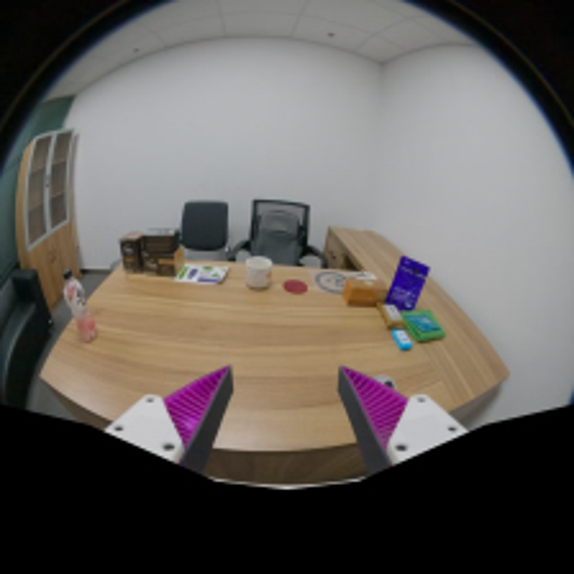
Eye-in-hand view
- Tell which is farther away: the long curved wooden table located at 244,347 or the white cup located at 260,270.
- The white cup.
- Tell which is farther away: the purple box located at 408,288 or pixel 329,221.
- Pixel 329,221.
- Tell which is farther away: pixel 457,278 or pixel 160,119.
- Pixel 160,119.
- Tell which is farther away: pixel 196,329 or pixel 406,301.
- Pixel 406,301.
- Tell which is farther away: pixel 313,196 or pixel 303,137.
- Pixel 313,196.
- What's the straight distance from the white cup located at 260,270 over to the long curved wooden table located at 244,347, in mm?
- 281 millimetres.
